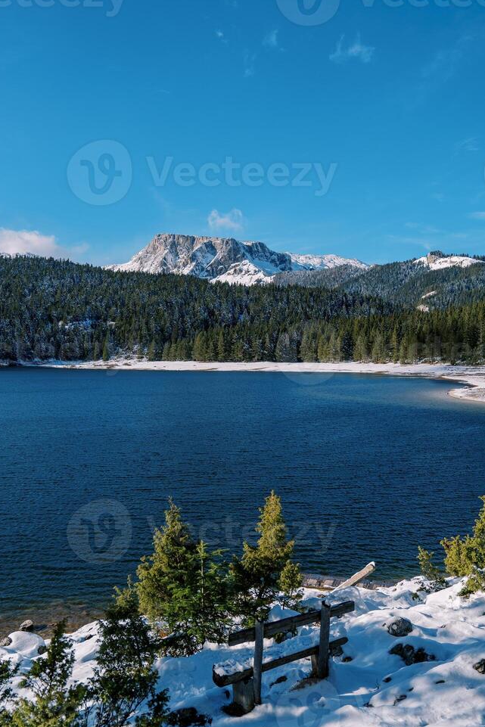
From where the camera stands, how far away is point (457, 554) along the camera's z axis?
17.9 metres

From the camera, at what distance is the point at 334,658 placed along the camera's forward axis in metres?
12.6

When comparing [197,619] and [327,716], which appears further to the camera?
[197,619]

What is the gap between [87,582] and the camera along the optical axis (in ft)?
80.5

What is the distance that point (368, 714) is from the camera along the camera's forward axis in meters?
9.05

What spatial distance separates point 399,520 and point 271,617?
18333 millimetres

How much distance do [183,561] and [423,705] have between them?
28.5 ft

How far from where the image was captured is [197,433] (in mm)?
61093

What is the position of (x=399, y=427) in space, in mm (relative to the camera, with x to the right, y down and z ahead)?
(22582, 9438, 64230)

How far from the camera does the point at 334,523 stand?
102 feet

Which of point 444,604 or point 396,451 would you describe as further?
point 396,451

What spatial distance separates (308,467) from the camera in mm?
44406

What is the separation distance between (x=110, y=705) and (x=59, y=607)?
1639cm

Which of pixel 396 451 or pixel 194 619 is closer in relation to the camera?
pixel 194 619

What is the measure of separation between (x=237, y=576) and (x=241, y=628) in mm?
1678

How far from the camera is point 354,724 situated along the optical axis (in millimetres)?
8830

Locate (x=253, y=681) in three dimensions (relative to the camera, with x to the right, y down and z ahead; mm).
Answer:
(258, 7277, 10121)

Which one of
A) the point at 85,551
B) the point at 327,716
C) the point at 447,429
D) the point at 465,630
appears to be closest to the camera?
the point at 327,716

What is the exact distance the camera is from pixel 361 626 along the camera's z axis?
14628 millimetres

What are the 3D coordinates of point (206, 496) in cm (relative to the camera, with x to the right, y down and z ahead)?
(-294, 1086, 3597)

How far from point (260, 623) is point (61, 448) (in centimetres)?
4858

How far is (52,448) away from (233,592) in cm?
4310

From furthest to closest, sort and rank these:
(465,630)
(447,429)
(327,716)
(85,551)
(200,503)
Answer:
1. (447,429)
2. (200,503)
3. (85,551)
4. (465,630)
5. (327,716)
